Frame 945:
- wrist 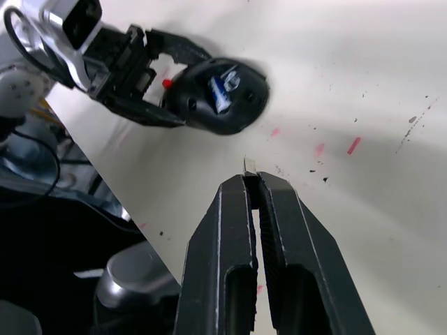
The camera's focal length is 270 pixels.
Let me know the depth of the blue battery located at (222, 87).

206 mm.

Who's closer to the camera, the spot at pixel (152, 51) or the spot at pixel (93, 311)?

The spot at pixel (152, 51).

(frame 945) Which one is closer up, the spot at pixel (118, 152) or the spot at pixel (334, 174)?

The spot at pixel (334, 174).

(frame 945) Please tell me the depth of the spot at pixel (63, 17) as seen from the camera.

191 mm.

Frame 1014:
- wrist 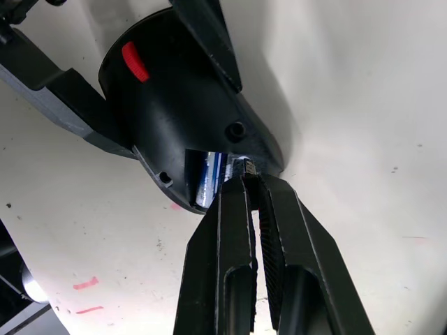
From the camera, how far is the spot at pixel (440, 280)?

149 mm.

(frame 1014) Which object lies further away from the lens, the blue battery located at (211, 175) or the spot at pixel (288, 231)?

The blue battery located at (211, 175).

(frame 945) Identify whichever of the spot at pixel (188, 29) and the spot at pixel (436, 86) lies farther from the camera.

The spot at pixel (188, 29).

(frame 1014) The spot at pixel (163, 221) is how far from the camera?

168 mm.

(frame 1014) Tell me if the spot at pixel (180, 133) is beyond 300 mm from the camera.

No.

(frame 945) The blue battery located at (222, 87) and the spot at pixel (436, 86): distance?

132 mm.

